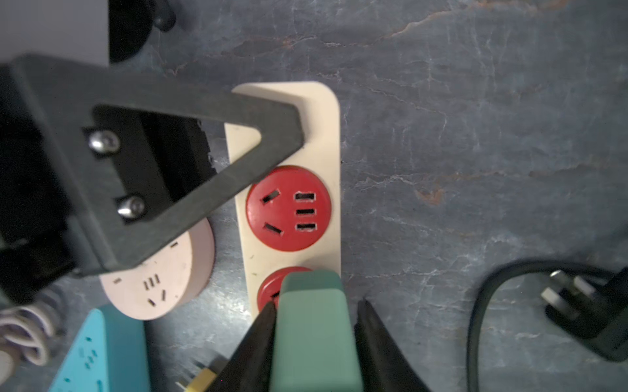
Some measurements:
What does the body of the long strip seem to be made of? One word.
Plastic
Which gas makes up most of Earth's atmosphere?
Nitrogen
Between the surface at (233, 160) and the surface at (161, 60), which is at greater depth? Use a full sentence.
Of the surface at (233, 160) and the surface at (161, 60), the camera is farther from the surface at (161, 60).
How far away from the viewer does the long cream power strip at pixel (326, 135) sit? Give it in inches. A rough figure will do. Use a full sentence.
From the viewpoint of this photo, the long cream power strip at pixel (326, 135) is 4 in away.
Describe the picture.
A gripper holds a mint-green object over a cream power strip with red sockets, on a dark grey stone-look surface with other plugs and electrical items around.
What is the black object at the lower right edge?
A power plug with a cord
